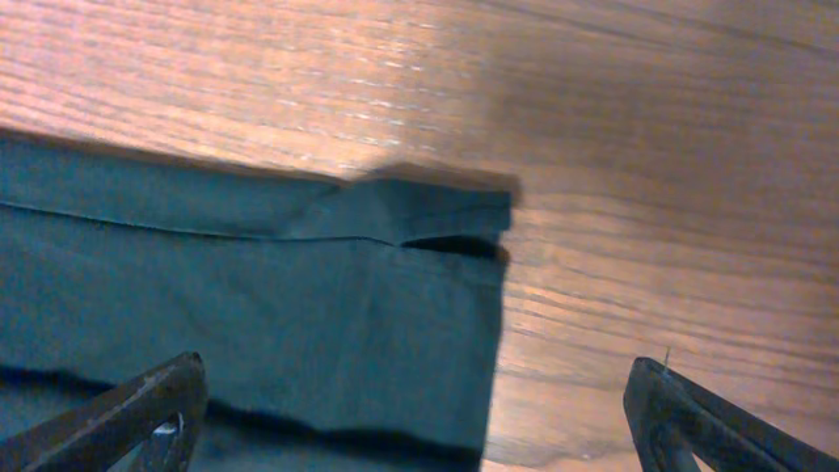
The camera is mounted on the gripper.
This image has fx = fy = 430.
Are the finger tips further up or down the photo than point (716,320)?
The finger tips are further down in the photo.
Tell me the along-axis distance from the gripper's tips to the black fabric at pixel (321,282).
About 8.6 centimeters, forward only.
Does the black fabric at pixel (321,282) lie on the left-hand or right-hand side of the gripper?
The answer is left.
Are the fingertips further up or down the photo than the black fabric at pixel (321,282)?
The fingertips are further down in the photo.
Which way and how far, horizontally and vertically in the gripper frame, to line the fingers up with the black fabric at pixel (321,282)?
You'd move 4.1 centimeters left and 2.4 centimeters down.
